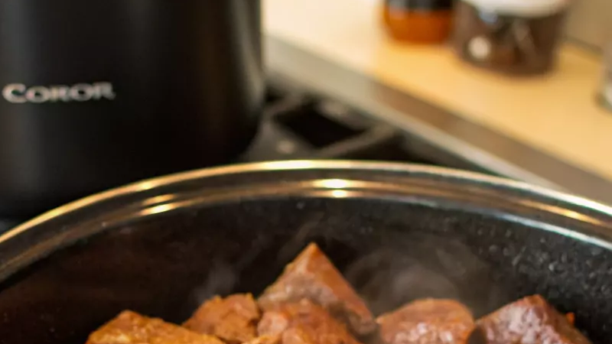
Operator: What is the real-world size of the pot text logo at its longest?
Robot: 5.8 cm
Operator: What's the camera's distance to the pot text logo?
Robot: 78.5 cm
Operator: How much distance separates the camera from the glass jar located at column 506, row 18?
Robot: 98.4 cm
